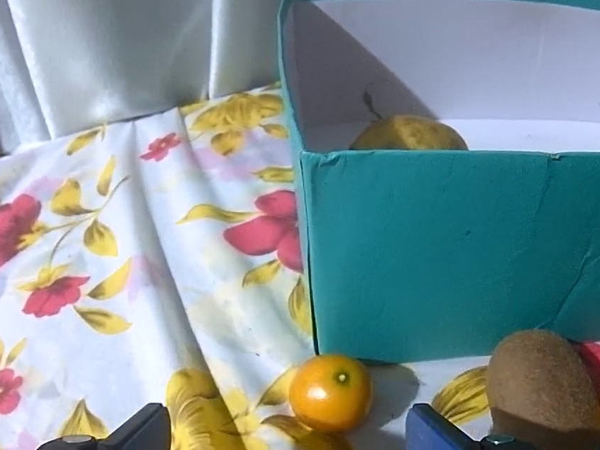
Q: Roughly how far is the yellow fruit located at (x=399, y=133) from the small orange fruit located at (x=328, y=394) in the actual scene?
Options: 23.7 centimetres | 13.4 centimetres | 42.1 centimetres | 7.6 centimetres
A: 13.4 centimetres
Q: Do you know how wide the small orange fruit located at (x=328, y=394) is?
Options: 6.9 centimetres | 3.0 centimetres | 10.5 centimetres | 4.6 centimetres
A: 3.0 centimetres
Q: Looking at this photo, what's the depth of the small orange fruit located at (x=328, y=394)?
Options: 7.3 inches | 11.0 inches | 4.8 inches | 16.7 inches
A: 7.3 inches
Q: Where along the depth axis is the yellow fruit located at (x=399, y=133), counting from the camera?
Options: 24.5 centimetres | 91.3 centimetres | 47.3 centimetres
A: 24.5 centimetres
